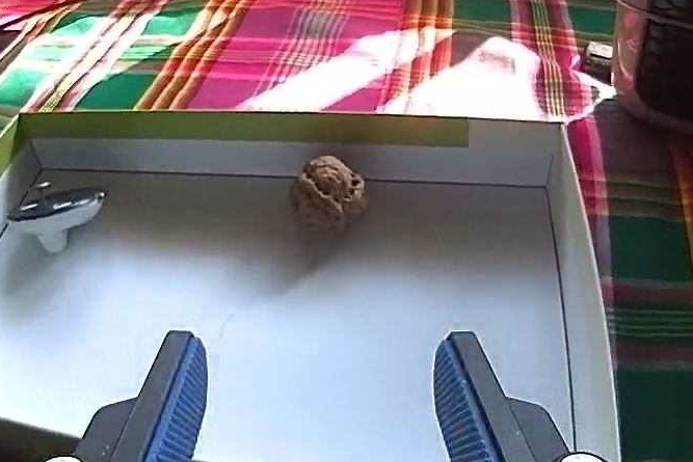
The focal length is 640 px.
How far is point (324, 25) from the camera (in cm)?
36.8
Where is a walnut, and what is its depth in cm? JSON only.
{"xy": [327, 196], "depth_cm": 23.2}
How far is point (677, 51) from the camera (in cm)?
24.5
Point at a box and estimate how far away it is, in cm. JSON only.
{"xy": [9, 342], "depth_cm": 22.1}
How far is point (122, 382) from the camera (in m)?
0.208
